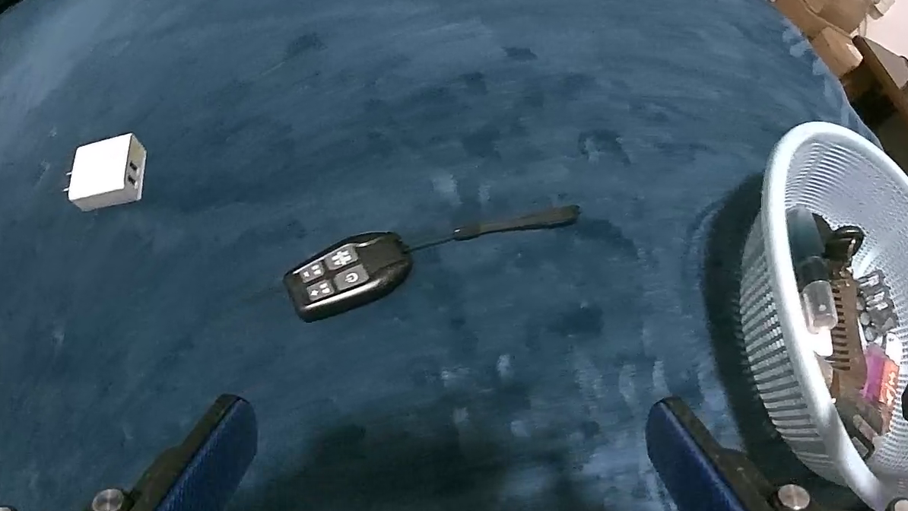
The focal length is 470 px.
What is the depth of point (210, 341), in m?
0.214
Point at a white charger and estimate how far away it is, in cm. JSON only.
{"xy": [109, 170], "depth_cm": 22.3}
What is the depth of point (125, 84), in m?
0.284
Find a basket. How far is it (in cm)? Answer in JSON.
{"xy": [823, 166], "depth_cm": 24.9}
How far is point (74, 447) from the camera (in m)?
0.176
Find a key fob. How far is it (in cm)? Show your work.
Pixel: (358, 270)
Endpoints: (290, 298), (408, 249)
Size in pixels = √((408 − 290)² + (298 − 249)²) = 128 px
Real size ≈ 6.4 cm
Depth = focal length × real size ÷ size in pixels = 470 × 6.4 ÷ 128 = 23.5 cm
